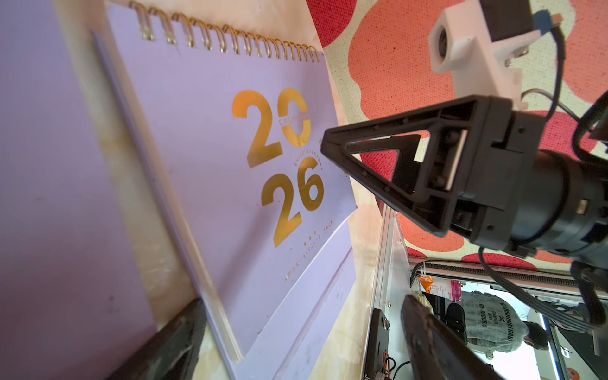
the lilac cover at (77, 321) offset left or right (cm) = 6.9 left
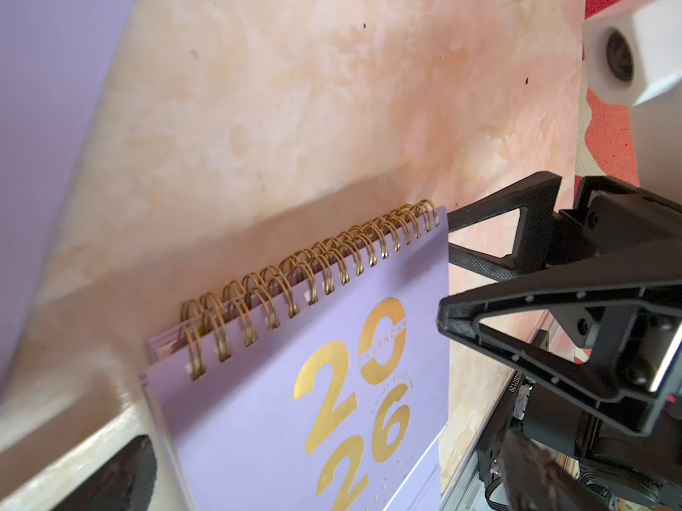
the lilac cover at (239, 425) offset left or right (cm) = 2.6 left
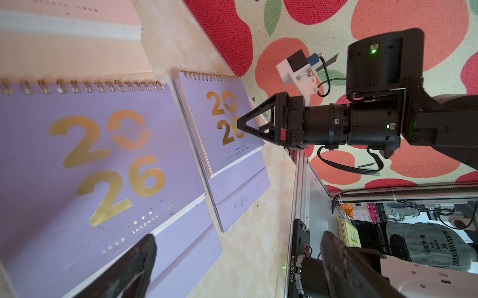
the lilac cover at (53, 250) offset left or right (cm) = 13.0 left
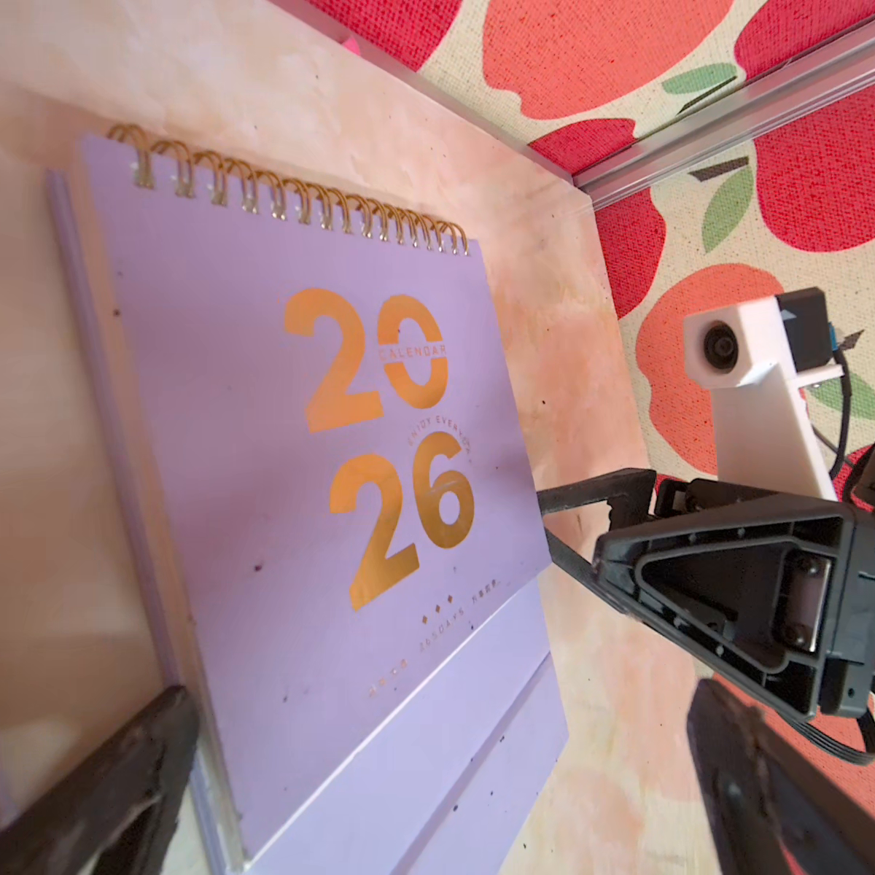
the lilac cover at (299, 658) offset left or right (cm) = 3.0 left
